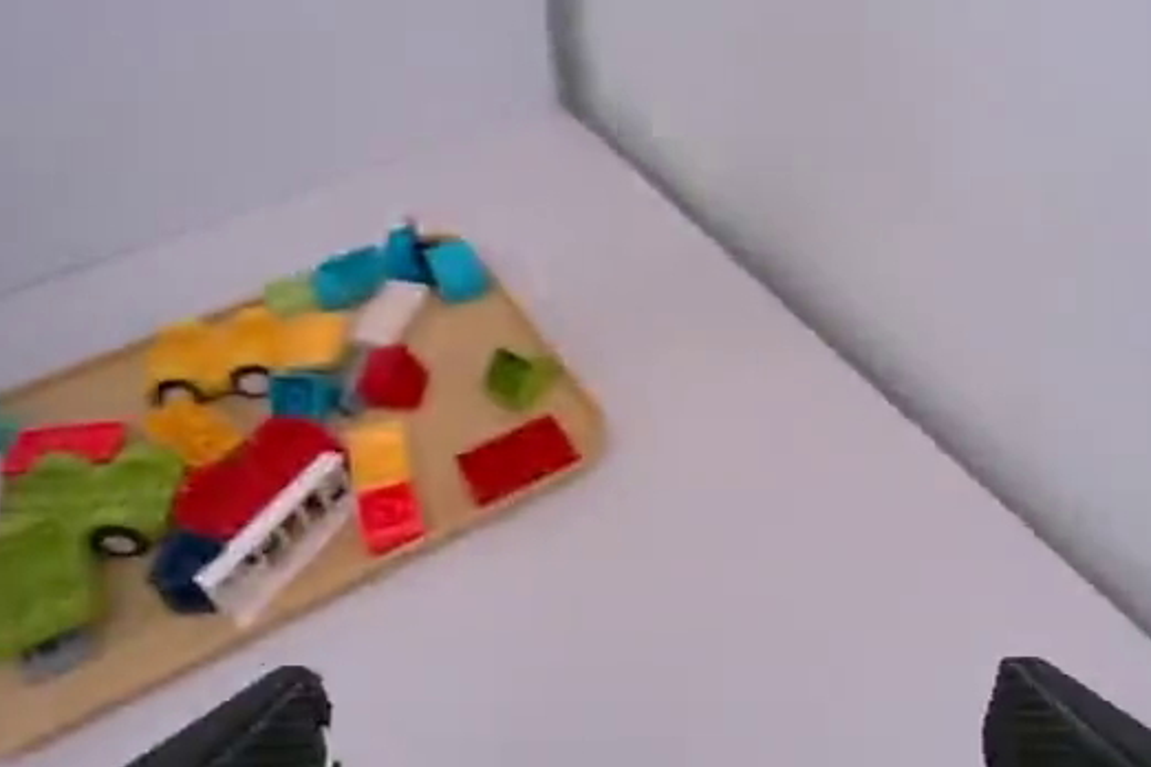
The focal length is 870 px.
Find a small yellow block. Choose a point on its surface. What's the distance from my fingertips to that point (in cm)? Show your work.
Where the fingertips would meet: pixel (661, 710), depth: about 9.5 cm
Small yellow block: pixel (375, 444), depth: about 52.1 cm
Ahead = object depth - fingertip depth = 52.1 - 9.5 = 42.6 cm
Right of the fingertips: about -16.9 cm
Down from the fingertips: about -0.5 cm
Total distance = sqrt(ahead^2 + right^2 + down^2) = sqrt(42.6^2 + (-16.9)^2 + (-0.5)^2) = 45.8 cm
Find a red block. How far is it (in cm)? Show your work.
Location: (517, 459)
Edge pixels: (468, 482), (566, 436)
Size in the image = sqrt((566 - 468)^2 + (482 - 436)^2) = 108 px
Physical size: about 6.4 cm
Depth = focal length * physical size / size in the image = 870 * 6.4 / 108 = 51.6 cm
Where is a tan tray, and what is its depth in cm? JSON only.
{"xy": [3, 713], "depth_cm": 43.6}
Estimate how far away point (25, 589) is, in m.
0.458
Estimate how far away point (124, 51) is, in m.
0.615
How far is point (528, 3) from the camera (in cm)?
76.0
